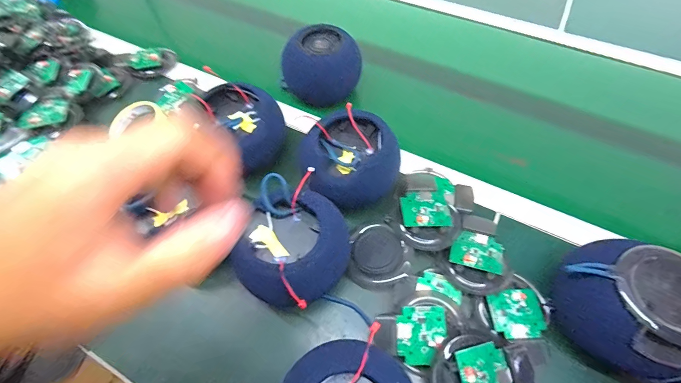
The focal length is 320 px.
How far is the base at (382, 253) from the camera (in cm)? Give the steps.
Opposite edges: (379, 223), (379, 290)
Real span ≈ 8.7 cm
Span in the image = 290 - 223 = 67 px
Depth = focal length * real span / span in the image = 320 * 8.7 / 67 = 41.6 cm
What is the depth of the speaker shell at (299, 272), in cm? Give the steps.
Opposite edges: (249, 291), (344, 219)
Real span ≈ 13.8 cm
Span in the image = sqrt((344 - 249)^2 + (291 - 219)^2) = 119 px
Depth = focal length * real span / span in the image = 320 * 13.8 / 119 = 37.1 cm
